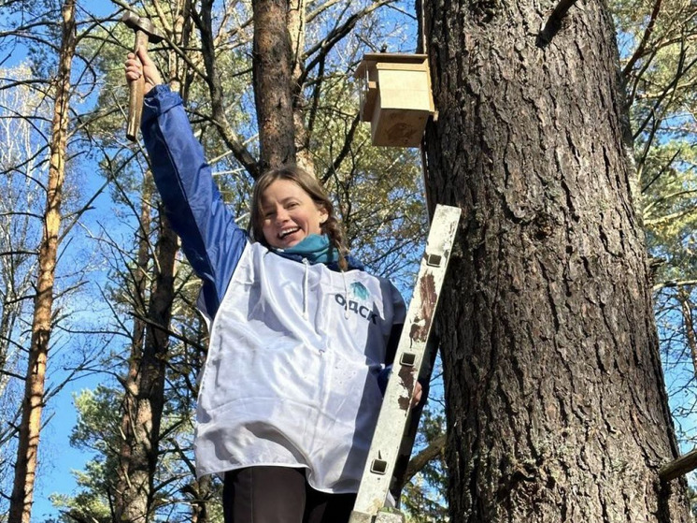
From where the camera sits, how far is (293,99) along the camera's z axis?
19.0 feet

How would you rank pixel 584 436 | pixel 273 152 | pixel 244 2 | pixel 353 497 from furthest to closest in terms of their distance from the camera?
pixel 244 2 → pixel 273 152 → pixel 353 497 → pixel 584 436

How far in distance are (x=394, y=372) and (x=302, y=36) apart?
4.73m

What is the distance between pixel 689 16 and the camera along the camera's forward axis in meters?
5.33

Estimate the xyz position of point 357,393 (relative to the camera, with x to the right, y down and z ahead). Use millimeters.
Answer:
(21, 313, 1973)

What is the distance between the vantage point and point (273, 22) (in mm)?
5168

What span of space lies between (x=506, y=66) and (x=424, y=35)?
14.4 inches

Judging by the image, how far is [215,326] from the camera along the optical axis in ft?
6.70

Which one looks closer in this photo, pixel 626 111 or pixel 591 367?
pixel 591 367

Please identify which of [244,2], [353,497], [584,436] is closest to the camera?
[584,436]

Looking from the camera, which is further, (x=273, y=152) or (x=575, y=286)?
(x=273, y=152)

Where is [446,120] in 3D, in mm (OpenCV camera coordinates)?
(247, -357, 2098)

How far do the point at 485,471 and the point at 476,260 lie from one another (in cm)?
47

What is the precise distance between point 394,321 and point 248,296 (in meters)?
0.40

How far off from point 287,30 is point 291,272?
346 centimetres

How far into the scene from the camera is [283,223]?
2.31m

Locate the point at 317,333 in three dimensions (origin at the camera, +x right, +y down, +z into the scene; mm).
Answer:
(-77, 177, 2047)

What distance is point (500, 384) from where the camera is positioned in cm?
174

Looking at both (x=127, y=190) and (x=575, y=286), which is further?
(x=127, y=190)

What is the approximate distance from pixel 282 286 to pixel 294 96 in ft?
12.7

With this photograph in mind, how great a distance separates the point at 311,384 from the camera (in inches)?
75.6

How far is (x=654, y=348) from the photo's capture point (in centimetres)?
179

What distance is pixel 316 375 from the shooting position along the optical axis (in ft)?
6.37
